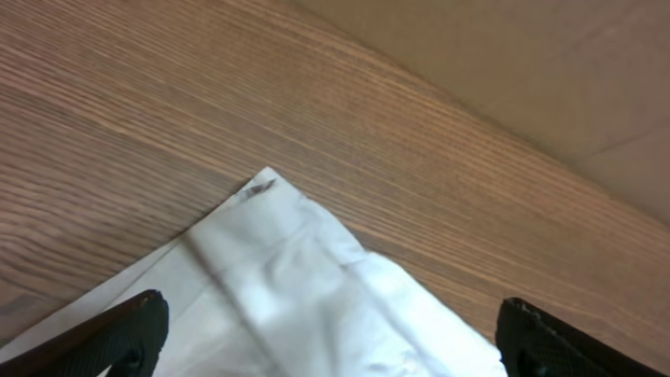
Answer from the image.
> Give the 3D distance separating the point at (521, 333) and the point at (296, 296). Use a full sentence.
The distance of the point at (521, 333) from the point at (296, 296) is about 0.145 metres.
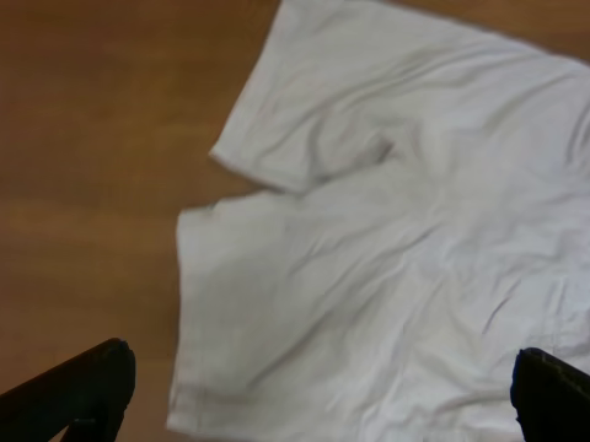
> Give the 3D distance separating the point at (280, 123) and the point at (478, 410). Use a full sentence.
The distance of the point at (280, 123) from the point at (478, 410) is about 0.406 metres.
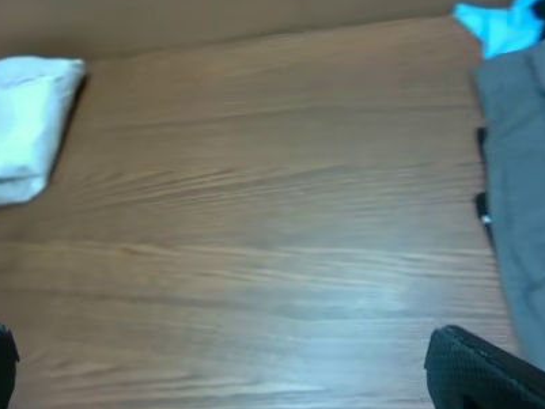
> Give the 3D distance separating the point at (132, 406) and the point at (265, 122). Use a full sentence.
The distance of the point at (132, 406) from the point at (265, 122) is about 0.429 metres.
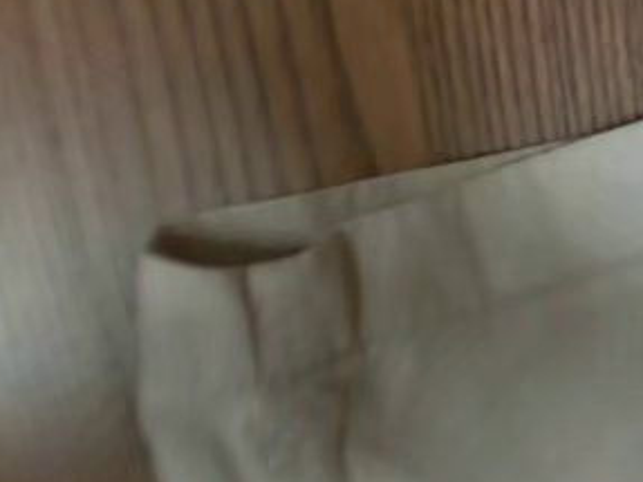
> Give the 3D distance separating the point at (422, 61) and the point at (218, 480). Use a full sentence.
The distance of the point at (422, 61) from the point at (218, 480) is about 0.106 metres.
